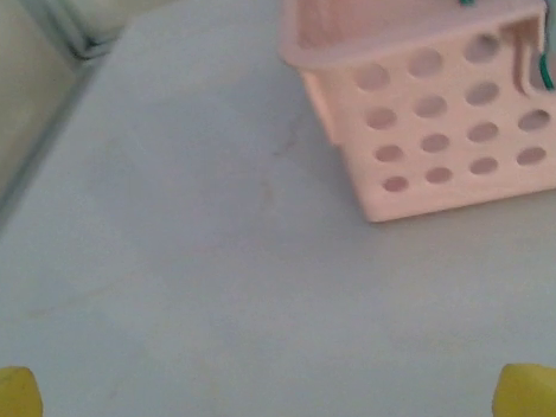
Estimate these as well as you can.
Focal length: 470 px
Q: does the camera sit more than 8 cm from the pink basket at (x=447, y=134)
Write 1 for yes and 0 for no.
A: 1
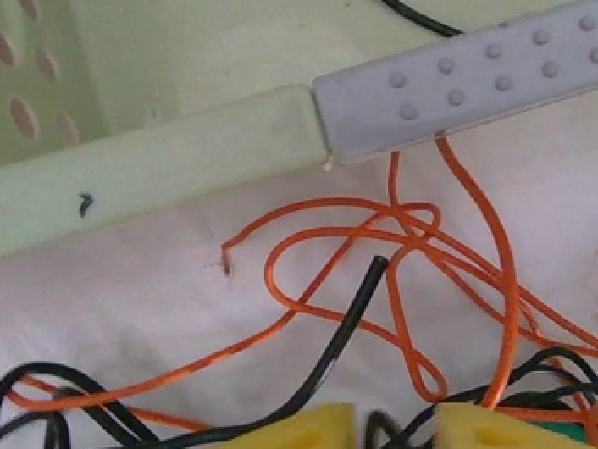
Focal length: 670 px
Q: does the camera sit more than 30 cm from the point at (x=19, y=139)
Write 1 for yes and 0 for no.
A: 0
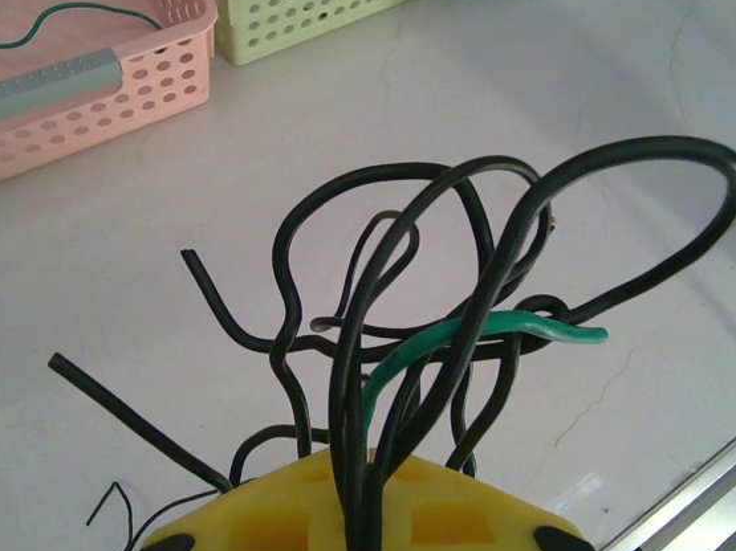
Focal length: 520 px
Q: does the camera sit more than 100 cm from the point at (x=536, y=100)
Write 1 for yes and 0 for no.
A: 0
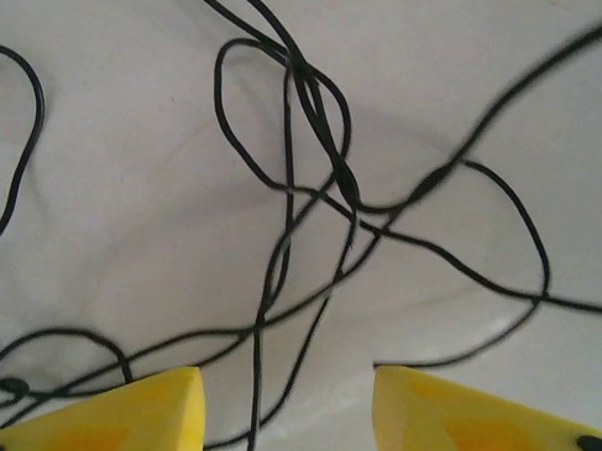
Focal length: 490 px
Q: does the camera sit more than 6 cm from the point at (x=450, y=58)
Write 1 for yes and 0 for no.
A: 1
